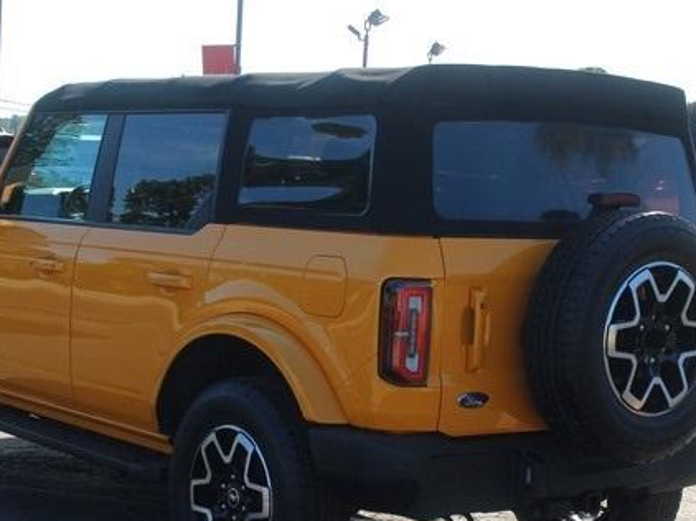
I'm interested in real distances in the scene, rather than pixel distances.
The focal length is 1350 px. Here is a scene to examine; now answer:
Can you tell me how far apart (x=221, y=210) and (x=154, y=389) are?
29.2 inches

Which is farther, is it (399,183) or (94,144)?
(94,144)

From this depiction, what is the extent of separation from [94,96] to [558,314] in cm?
248

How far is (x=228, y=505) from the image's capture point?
15.5 ft

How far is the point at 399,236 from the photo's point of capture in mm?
4338

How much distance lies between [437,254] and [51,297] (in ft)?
6.65

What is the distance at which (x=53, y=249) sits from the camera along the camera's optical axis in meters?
5.64

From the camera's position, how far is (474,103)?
182 inches

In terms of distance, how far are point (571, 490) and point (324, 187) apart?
1.32 meters

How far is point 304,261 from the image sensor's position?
450 centimetres

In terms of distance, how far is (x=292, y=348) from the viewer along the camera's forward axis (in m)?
4.48

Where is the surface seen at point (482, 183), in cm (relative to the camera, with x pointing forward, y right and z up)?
(459, 45, 26)

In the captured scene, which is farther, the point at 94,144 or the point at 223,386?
the point at 94,144

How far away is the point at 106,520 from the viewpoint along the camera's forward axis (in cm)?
596

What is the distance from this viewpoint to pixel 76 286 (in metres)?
5.48

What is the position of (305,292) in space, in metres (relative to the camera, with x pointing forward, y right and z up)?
(4.45, -0.14, -0.11)

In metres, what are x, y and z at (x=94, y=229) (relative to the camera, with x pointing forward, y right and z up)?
(5.51, -1.04, 0.13)

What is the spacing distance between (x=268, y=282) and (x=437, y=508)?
3.15 ft

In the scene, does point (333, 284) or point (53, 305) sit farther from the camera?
point (53, 305)

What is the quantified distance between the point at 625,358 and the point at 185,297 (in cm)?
160

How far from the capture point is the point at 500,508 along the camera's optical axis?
14.5 feet
